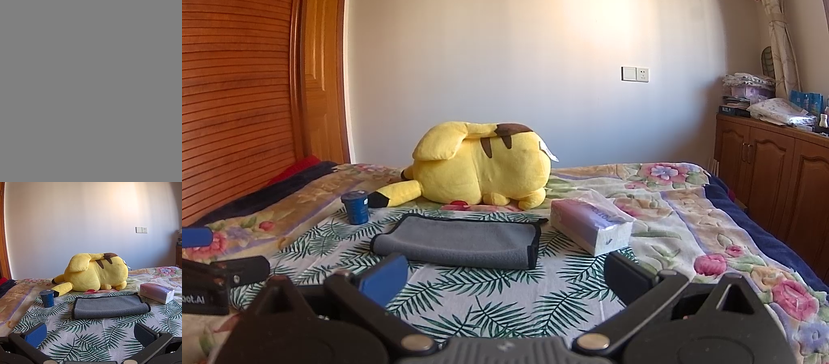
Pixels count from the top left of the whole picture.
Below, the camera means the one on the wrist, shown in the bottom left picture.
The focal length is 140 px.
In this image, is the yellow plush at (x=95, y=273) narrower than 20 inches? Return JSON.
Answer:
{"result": true}
